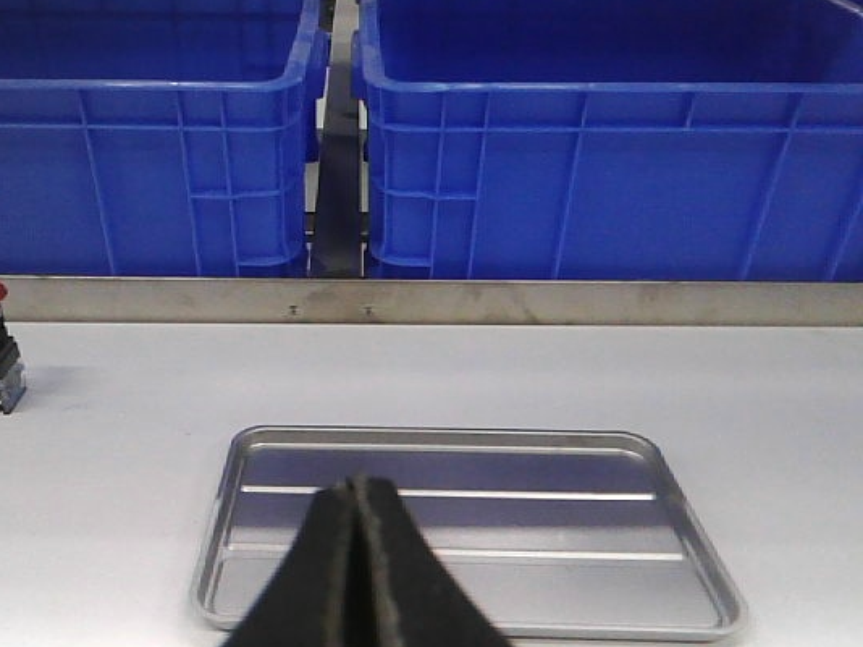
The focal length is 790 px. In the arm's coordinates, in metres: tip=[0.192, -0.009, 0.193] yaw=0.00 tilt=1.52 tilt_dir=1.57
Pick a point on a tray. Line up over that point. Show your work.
Tray: at (556, 523)
Where the gripper would land: below the picture
Offset right in the picture ≈ 0.104 m
Offset up in the picture ≈ 0.233 m
Picture right, in the arm's axes = (cos(yaw), sin(yaw)) = (cos(0.00), sin(0.00)) = (1.000, 0.000)
Picture up, in the arm's axes = (-sin(yaw), cos(yaw)) = (0.000, 1.000)
Move = offset right × picture right + offset up × picture up = 0.104 × (1.000, 0.000) + 0.233 × (0.000, 1.000) = (0.104, 0.233) m
Target = tip + move = (0.192, -0.009) + (0.104, 0.233) = (0.296, 0.224) m
Length of the move = √(0.104² + 0.233²) = 0.255 m
Lined up before moving (within 0.02 m)? 0.255 ≥ 0.02, so no
